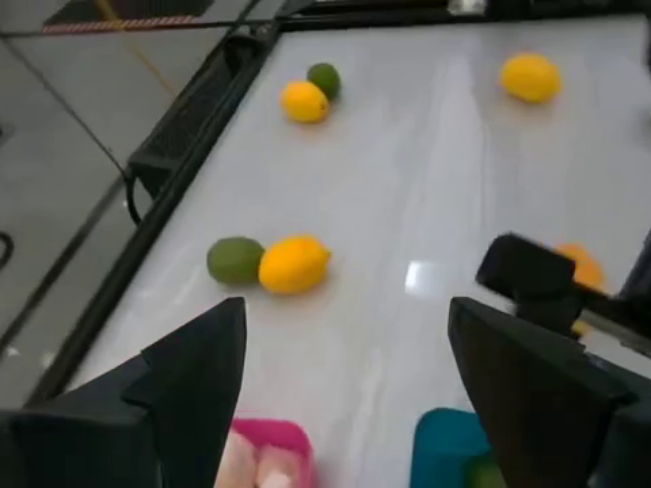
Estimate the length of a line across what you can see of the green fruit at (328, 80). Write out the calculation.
True span ≈ 4.6 cm
Opposite edges: (313, 66), (338, 89)
Span in the image = √((338 − 313)² + (89 − 66)²) = 34 px
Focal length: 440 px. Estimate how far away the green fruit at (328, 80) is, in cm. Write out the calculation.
Distance = focal length × true span / span in the image = 440 × 4.6 / 34 = 59.5 cm
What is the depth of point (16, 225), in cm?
192.7
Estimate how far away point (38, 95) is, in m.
2.621
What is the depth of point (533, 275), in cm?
20.9
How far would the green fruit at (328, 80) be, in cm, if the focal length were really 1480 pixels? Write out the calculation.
Distance = focal length × true span / span in the image = 1480 × 4.6 / 34 = 200.2 cm
